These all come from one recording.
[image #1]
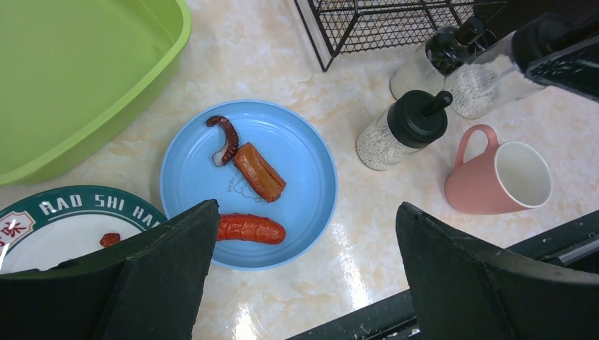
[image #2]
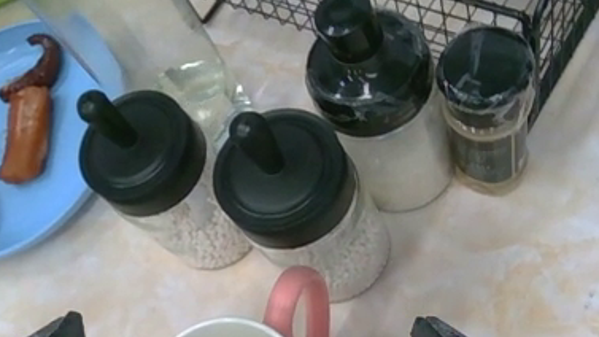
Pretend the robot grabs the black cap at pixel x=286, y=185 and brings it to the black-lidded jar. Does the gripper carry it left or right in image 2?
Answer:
Right
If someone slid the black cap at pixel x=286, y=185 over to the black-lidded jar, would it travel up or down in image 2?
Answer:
Up
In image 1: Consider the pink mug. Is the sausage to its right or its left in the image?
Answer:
Left
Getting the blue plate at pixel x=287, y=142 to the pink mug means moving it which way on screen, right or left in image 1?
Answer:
Right
